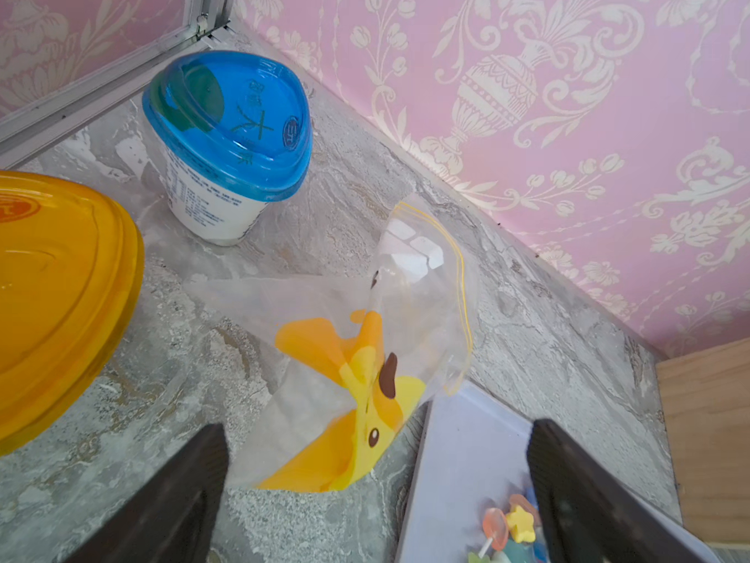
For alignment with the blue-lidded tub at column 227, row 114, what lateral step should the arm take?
0.093 metres to the left

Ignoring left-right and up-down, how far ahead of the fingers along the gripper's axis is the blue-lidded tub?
0.169 metres

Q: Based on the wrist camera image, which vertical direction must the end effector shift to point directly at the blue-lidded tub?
up

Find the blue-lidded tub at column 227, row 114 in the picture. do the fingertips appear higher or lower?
lower

